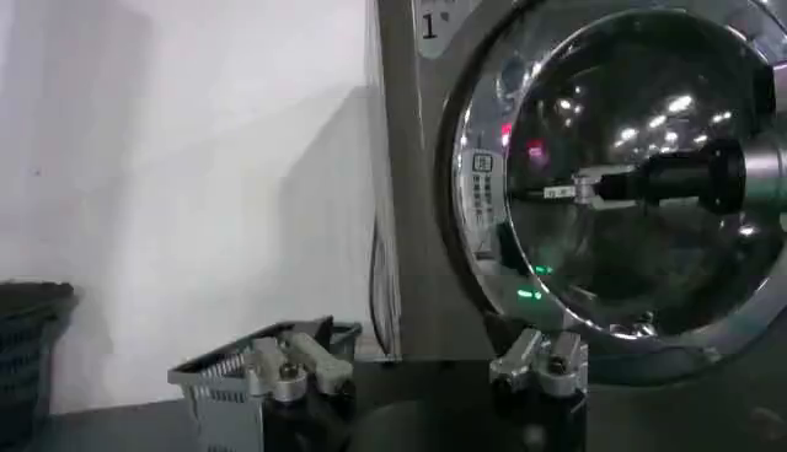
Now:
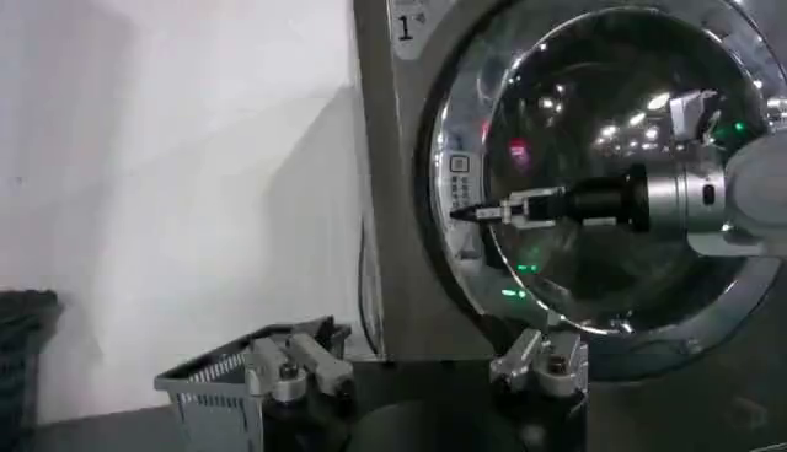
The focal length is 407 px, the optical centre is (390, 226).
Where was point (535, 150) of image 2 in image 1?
[553, 151]
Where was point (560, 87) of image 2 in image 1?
[578, 89]
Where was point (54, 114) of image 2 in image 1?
[73, 110]
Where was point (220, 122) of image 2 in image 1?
[236, 119]
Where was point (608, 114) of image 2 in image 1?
[629, 115]
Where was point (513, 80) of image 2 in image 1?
[538, 79]
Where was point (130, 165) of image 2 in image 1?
[146, 161]
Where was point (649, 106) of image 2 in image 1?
[672, 107]
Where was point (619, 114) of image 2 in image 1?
[640, 115]
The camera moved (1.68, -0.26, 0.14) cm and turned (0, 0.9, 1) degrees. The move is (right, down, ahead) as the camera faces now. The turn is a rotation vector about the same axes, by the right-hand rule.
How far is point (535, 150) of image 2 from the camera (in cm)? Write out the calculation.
In image 1: (553, 151)
Lens distortion: small
Corrected for the turn = (553, 151) rotated by (0, -0.9, -1) degrees = (544, 149)
Disparity in x = 544 - 535 = 9 px, too small to triangulate
Estimated depth ≈ 54.9 cm
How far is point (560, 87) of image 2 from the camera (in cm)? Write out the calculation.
In image 1: (578, 89)
Lens distortion: small
Corrected for the turn = (578, 89) rotated by (0, -0.9, -1) degrees = (568, 87)
Disparity in x = 568 - 560 = 8 px, too small to triangulate
Estimated depth ≈ 54.3 cm
